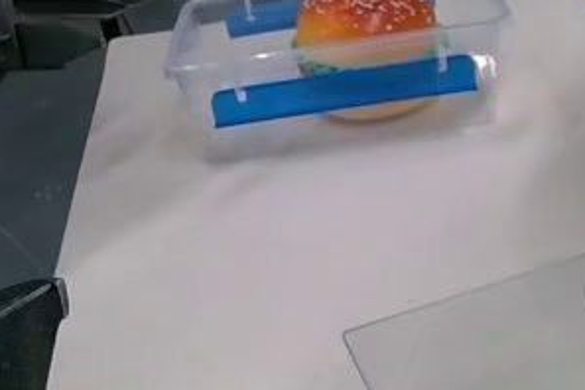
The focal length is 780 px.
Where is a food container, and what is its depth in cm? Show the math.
Location: (259, 97)
Edges: (175, 81), (497, 40)
Apparent size = sqrt((497 - 175)^2 + (81 - 40)^2) = 325 px
True size ≈ 18.3 cm
Depth = focal length * true size / apparent size = 780 * 18.3 / 325 = 43.9 cm
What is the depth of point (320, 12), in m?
0.47
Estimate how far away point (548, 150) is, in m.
0.43
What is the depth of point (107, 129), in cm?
53.5
